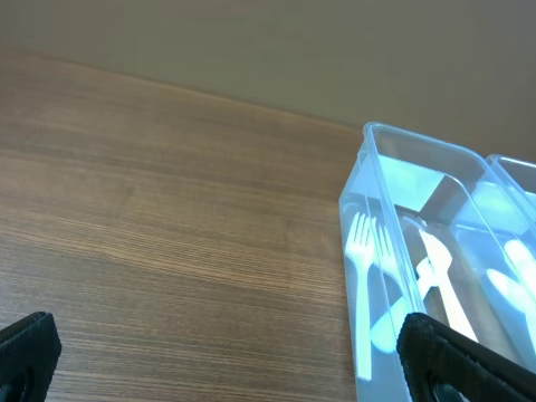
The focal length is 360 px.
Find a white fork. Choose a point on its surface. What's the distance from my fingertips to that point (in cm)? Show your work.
Where the fingertips would meet: at (228, 330), depth ≈ 9.5 cm
White fork: at (361, 241), depth ≈ 32.4 cm
Forward = object depth - fingertip depth = 32.4 - 9.5 = 22.9 cm
Right of the fingertips ≈ 11.7 cm
Down from the fingertips ≈ 0.2 cm
Straight-line distance = sqrt(forward^2 + right^2 + down^2) = sqrt(22.9^2 + 11.7^2 + 0.2^2) = 25.7 cm
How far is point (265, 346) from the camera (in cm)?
27.0
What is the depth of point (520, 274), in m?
0.39
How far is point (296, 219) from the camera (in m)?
0.40
